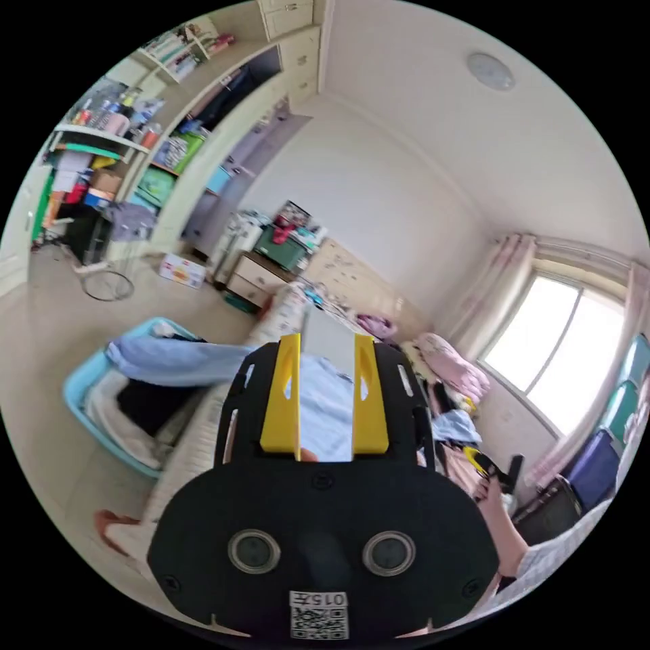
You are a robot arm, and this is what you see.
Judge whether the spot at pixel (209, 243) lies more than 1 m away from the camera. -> Yes
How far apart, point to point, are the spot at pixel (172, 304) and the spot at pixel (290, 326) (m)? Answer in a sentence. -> I'd say 0.98 m.
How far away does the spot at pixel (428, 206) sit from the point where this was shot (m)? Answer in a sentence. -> It's about 1.85 m away.
